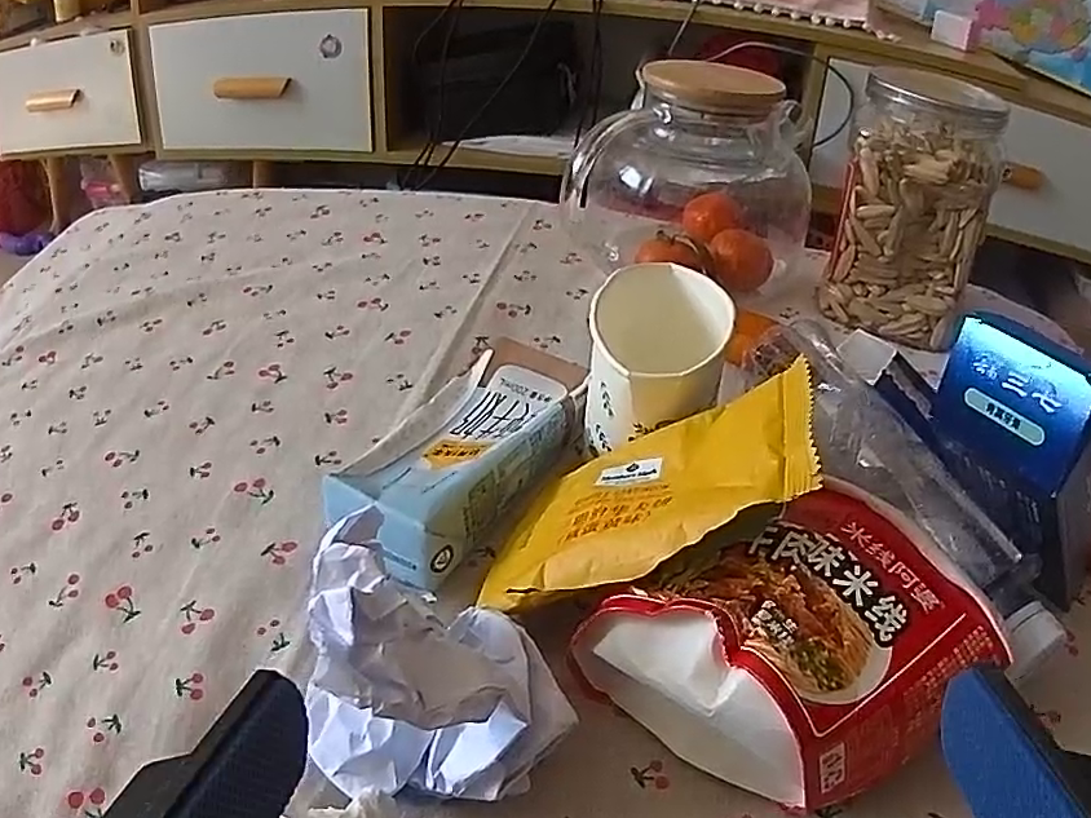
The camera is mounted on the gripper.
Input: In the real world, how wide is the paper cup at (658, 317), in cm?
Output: 4.6 cm
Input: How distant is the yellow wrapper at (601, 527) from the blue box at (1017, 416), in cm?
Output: 13.6 cm
